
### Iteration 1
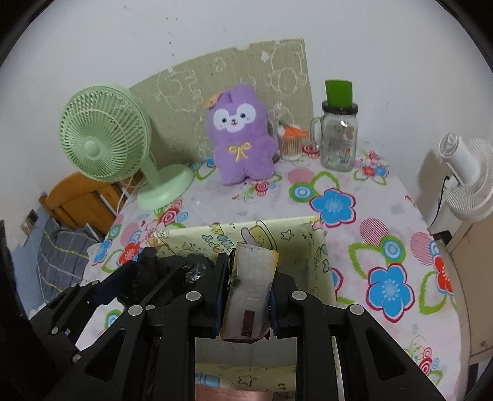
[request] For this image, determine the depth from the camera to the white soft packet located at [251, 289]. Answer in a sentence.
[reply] Measured from the camera, the white soft packet located at [251, 289] is 8.7 cm away.

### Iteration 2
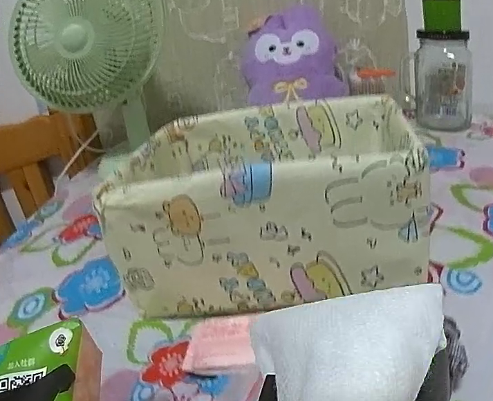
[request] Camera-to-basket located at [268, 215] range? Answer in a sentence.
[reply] From where the picture was taken, the basket located at [268, 215] is about 23.1 cm away.
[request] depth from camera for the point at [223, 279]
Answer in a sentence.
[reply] The camera's distance to the point at [223, 279] comes out to 25.5 cm.

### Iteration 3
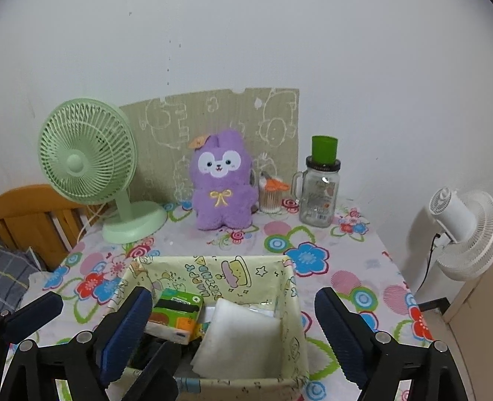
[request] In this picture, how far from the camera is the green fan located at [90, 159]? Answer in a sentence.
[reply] The range from the camera to the green fan located at [90, 159] is 31.9 cm.
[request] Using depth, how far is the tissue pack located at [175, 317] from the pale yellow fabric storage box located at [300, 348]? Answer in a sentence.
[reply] From the tissue pack located at [175, 317] to the pale yellow fabric storage box located at [300, 348] it is 13.9 cm.

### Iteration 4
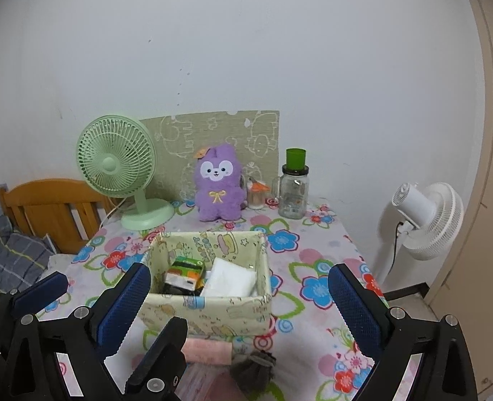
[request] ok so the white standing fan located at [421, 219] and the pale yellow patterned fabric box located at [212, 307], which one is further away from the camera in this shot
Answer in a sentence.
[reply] Of the white standing fan located at [421, 219] and the pale yellow patterned fabric box located at [212, 307], the one sitting further away is the white standing fan.
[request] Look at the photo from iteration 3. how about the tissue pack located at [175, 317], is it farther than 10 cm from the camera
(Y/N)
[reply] Y
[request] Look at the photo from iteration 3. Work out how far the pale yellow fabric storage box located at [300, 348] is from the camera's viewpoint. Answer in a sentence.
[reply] Looking through the camera, the pale yellow fabric storage box located at [300, 348] is about 15.2 cm away.
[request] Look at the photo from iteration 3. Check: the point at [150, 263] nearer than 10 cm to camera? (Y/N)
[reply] N
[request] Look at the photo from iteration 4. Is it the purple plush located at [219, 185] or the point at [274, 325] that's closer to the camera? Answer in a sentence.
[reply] Between the purple plush located at [219, 185] and the point at [274, 325], the one more in the foreground is the point at [274, 325].
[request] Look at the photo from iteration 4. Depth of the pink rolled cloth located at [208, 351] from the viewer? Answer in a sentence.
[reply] From the lens, the pink rolled cloth located at [208, 351] is about 26.1 cm away.
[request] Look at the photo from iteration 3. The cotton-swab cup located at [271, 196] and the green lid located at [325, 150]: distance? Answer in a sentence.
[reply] The segment joining the cotton-swab cup located at [271, 196] and the green lid located at [325, 150] has a length of 16.5 cm.
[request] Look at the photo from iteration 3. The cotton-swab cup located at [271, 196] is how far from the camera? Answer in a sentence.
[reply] Measured from the camera, the cotton-swab cup located at [271, 196] is 51.4 cm away.
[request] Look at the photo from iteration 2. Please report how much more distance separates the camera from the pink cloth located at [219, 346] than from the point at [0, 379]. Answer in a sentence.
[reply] How much farther the pink cloth located at [219, 346] is than the point at [0, 379] from the camera: 10.9 cm.
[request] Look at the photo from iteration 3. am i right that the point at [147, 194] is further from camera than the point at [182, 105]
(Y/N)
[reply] Y
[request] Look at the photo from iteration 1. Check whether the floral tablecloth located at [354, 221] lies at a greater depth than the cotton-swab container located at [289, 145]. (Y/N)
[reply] N
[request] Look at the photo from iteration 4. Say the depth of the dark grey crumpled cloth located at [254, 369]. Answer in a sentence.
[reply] Looking through the camera, the dark grey crumpled cloth located at [254, 369] is about 21.7 cm away.
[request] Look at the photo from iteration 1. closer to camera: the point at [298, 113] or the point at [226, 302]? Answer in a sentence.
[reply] Comparing the point at [298, 113] with the point at [226, 302], the nearer to the camera is the point at [226, 302].
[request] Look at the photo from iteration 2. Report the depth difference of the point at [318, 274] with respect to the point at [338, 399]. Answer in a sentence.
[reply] Along the optical axis, the point at [318, 274] is offset behind the point at [338, 399] by 16.2 cm.
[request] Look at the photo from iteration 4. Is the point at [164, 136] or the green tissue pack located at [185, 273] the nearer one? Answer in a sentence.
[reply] Checking the point at [164, 136] against the green tissue pack located at [185, 273], the one with less depth is the green tissue pack located at [185, 273].
